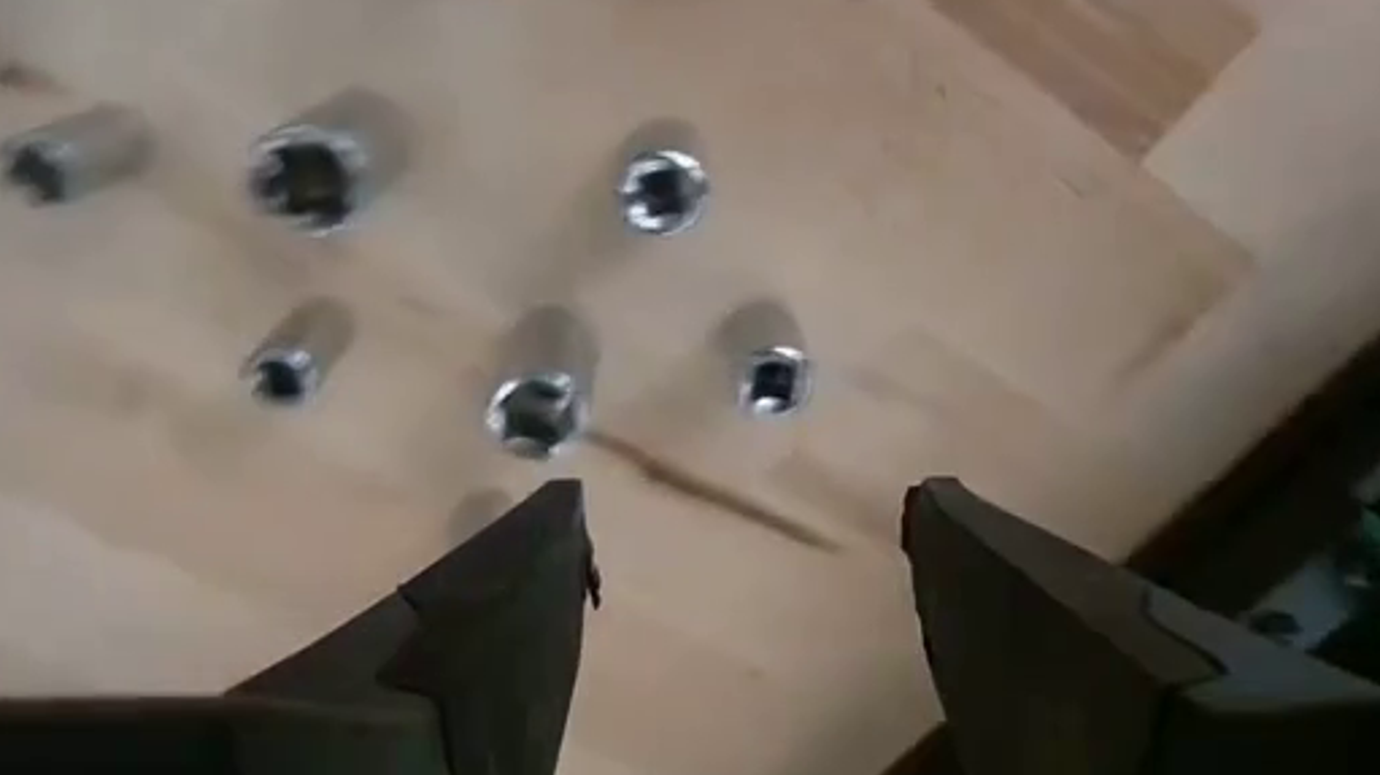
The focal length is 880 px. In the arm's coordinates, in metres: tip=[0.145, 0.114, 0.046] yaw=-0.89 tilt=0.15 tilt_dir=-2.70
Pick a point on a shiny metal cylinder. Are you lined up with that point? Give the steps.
Shiny metal cylinder: at (760, 338)
Going straight down, the gripper lands at: (742, 306)
Error right in the image ~ 0.004 m
Error up in the image ~ -0.007 m
Image right, in the arm's axes = (cos(yaw), sin(yaw)) = (cos(-0.89), sin(-0.89)) = (0.629, -0.777)
Image up, in the arm's axes = (-sin(yaw), cos(yaw)) = (0.777, 0.629)
Move = error right * image right + error up * image up = 0.004 * (0.629, -0.777) + (-0.007) * (0.777, 0.629) = (-0.003, -0.008) m
New position = tip + move = (0.145, 0.114) + (-0.003, -0.008) = (0.142, 0.106) m
Distance to move = sqrt((-0.003)**2 + (-0.008)**2) = 0.009 m
Lined up (within 0.02 m)? 0.009 < 0.02, so yes
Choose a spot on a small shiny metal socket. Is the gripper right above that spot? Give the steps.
Small shiny metal socket: at (76, 155)
Going straight down, the gripper lands at: (742, 306)
Error right in the image ~ -0.108 m
Error up in the image ~ 0.031 m
Image right, in the arm's axes = (cos(yaw), sin(yaw)) = (cos(-0.89), sin(-0.89)) = (0.629, -0.777)
Image up, in the arm's axes = (-sin(yaw), cos(yaw)) = (0.777, 0.629)
Move = error right * image right + error up * image up = -0.108 * (0.629, -0.777) + 0.031 * (0.777, 0.629) = (-0.044, 0.103) m
New position = tip + move = (0.145, 0.114) + (-0.044, 0.103) = (0.101, 0.217) m
Distance to move = sqrt((-0.044)**2 + 0.103**2) = 0.112 m
Lined up (within 0.02 m)? 0.112 >= 0.02, so no
